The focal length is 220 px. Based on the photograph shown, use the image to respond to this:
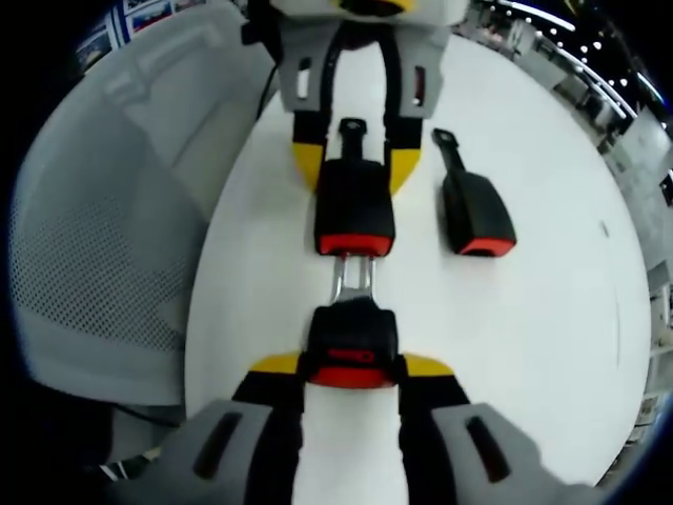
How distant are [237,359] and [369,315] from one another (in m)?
0.092

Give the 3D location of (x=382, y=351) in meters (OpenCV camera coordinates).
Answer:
(0.020, 0.050, 0.110)

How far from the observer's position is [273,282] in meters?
0.145

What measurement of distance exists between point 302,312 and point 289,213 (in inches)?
2.99

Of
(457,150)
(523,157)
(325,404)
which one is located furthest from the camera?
(523,157)

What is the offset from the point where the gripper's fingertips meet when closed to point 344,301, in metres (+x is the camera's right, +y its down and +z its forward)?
(-0.004, -0.036, 0.007)

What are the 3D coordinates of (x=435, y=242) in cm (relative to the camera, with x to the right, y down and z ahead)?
(7.0, -1.2, 16.0)

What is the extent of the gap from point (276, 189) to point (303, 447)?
19.5 cm

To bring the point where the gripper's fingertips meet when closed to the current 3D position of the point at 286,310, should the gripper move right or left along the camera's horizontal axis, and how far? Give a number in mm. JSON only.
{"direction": "left", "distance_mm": 41}

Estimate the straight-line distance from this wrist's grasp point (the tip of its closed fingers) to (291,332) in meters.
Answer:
0.040

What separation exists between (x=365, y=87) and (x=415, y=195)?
0.202m

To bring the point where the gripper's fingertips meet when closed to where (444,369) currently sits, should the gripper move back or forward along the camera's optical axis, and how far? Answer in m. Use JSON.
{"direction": "back", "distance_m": 0.042}

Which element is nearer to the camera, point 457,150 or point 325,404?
point 325,404

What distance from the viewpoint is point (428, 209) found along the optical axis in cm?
17.0

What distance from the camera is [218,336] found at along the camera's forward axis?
0.129 metres

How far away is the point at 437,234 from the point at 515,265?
0.084m

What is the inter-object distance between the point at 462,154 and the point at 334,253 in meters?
0.184

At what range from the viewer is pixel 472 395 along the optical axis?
0.118 m

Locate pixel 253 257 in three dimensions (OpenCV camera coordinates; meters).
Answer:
(-0.064, -0.001, 0.151)

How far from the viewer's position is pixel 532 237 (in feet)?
0.549

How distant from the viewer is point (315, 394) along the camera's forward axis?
0.120 metres

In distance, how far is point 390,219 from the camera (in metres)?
0.132

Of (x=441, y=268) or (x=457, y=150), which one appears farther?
(x=457, y=150)

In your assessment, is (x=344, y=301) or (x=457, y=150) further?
(x=457, y=150)

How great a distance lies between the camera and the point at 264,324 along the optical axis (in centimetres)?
13.4

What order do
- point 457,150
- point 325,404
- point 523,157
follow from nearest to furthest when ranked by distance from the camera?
1. point 325,404
2. point 457,150
3. point 523,157

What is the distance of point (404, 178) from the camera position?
150mm
